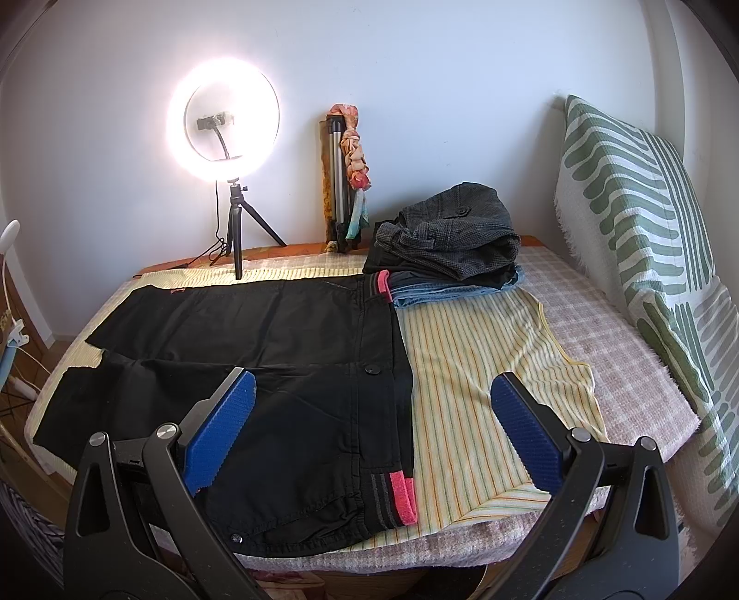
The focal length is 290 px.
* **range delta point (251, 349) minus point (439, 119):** -17 centimetres
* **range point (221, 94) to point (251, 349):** 54 centimetres
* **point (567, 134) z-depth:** 48 centimetres
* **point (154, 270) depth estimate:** 66 centimetres
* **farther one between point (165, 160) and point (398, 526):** point (165, 160)
